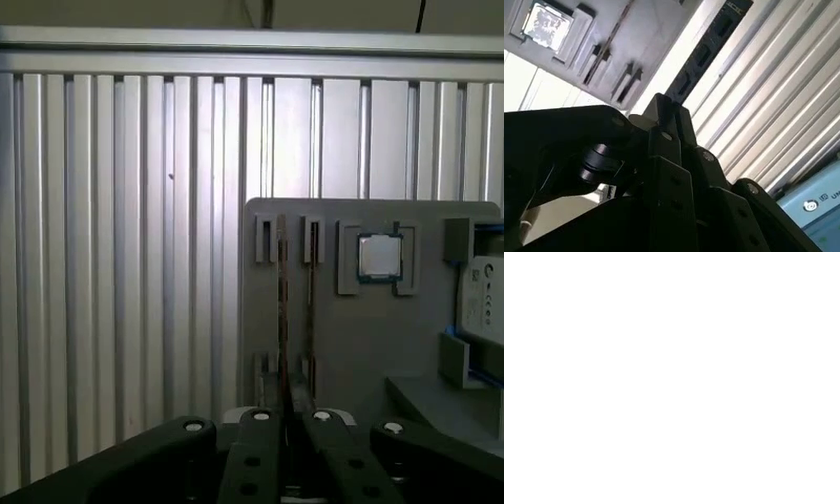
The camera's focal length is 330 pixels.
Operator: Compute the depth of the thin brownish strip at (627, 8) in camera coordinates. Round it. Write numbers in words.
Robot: Twenty-nine centimetres.
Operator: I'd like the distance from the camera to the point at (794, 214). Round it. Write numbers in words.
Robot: Thirty-nine centimetres.
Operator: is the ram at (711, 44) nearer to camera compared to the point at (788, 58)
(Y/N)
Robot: Y.
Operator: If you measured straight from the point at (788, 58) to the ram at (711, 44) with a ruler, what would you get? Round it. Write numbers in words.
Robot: Twenty-one centimetres.
